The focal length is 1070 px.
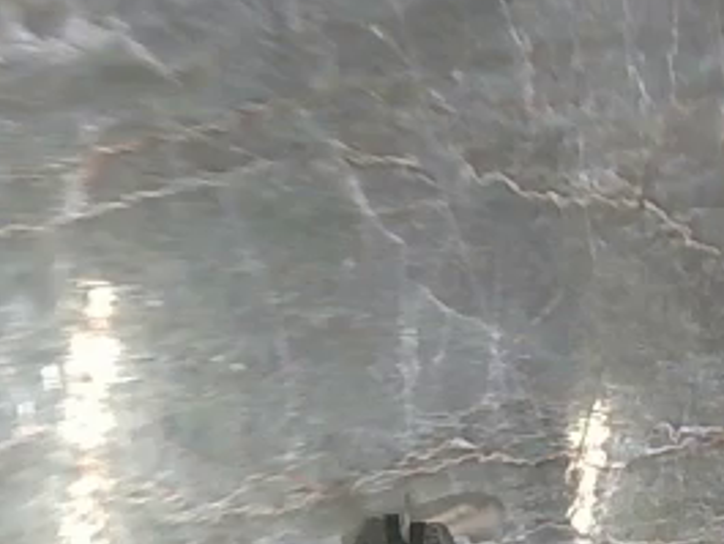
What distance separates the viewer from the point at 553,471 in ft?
0.652

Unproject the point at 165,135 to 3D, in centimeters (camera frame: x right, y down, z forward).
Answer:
(-3.6, -2.5, 20.5)

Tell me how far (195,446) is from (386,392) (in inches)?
1.52

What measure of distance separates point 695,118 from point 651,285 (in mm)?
31

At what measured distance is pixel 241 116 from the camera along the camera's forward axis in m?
0.204

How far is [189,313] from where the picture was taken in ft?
0.674

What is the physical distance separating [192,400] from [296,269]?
3.2 cm

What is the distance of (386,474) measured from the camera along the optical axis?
0.202 meters

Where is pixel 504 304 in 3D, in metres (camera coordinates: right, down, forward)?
(0.027, 0.006, 0.199)

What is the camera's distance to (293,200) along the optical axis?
0.203 metres

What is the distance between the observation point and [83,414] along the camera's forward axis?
0.682 ft

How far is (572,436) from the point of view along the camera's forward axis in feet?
0.651

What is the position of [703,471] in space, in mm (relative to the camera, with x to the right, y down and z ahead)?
(65, 38, 196)

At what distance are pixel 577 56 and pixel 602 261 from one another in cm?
3.7

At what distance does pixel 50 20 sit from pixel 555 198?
0.325ft

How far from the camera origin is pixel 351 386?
20.3cm

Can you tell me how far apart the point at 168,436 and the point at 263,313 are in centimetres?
3.0

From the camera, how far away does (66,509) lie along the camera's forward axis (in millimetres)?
209
